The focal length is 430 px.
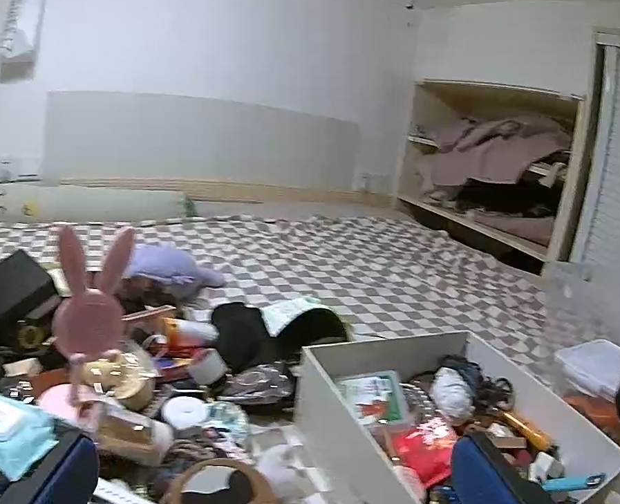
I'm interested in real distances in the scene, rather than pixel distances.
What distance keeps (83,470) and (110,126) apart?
136.4 cm

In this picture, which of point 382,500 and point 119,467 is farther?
point 119,467

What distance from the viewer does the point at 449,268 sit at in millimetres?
1218

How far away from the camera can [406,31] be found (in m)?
1.590

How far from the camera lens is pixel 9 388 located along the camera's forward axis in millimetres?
382

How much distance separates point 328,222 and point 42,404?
117.7 centimetres

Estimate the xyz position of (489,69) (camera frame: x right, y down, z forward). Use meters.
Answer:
(0.642, -0.667, 1.328)

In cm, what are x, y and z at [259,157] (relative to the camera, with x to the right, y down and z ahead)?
(-17.7, -34.3, 150.9)

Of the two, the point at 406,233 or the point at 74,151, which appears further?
the point at 406,233

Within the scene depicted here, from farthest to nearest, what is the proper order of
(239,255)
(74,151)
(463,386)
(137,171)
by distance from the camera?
(137,171) > (74,151) > (239,255) > (463,386)

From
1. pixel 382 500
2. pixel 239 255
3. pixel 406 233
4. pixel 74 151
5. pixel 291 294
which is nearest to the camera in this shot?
pixel 382 500

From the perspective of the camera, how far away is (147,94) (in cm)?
125.2

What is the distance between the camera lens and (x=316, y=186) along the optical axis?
165.6cm

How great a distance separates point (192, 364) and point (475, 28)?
1.521m

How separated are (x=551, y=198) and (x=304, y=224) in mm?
893

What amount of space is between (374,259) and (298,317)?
24.02 inches

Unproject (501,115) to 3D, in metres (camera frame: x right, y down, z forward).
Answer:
(0.756, -0.558, 1.502)

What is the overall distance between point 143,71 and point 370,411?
4.113 feet

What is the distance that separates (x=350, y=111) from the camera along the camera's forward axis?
161.0 centimetres

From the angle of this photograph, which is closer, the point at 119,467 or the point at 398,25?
the point at 119,467

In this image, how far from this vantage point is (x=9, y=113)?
1050 millimetres

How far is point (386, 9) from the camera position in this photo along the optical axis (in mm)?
1521

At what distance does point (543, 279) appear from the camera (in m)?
1.178
